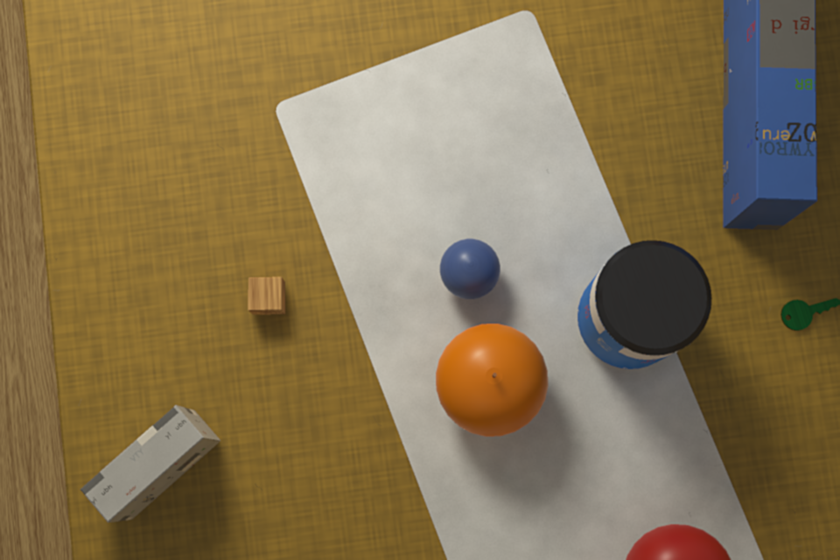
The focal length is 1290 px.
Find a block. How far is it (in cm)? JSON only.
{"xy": [266, 296], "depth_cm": 90.3}
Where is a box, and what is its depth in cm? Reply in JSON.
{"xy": [150, 465], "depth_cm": 84.1}
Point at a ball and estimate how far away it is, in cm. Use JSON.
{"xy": [470, 269], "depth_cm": 88.5}
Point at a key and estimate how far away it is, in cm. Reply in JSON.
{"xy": [804, 312], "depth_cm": 91.8}
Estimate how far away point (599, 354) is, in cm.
89.6
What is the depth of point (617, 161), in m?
0.939
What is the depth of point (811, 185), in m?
0.834
